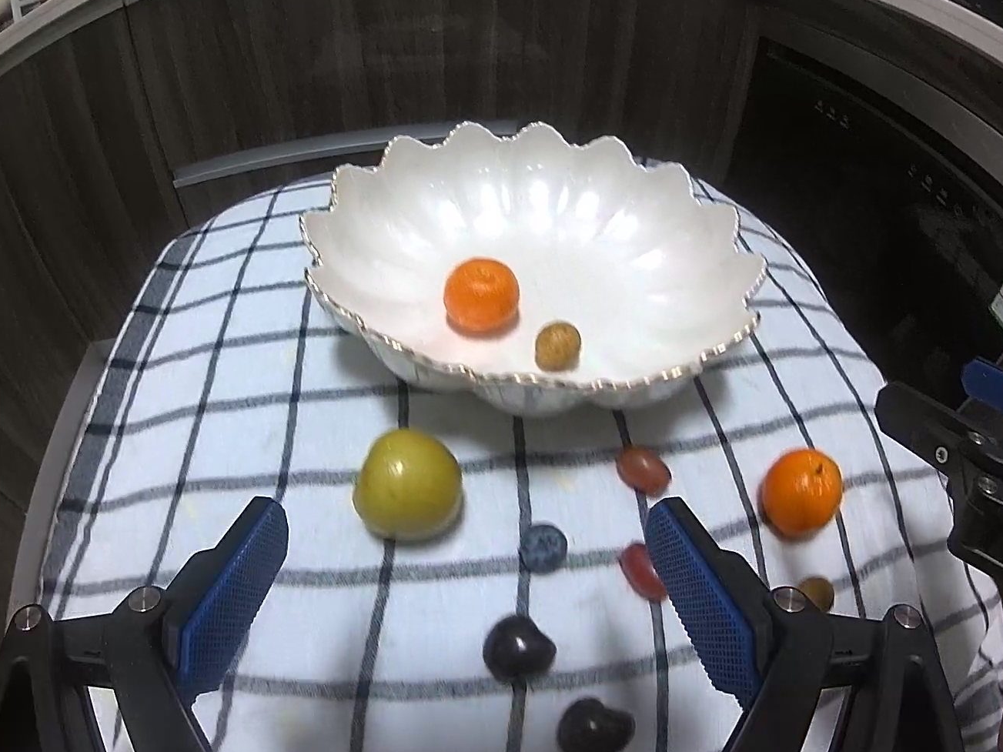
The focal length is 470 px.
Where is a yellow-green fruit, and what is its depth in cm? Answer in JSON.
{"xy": [409, 485], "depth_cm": 18.1}
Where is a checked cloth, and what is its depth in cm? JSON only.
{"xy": [362, 724], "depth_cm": 14.8}
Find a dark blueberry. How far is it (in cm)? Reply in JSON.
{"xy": [542, 547], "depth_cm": 19.0}
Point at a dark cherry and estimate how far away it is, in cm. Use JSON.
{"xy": [516, 651], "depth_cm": 15.3}
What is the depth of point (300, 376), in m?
0.270
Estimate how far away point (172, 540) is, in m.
0.197
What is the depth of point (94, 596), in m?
0.168
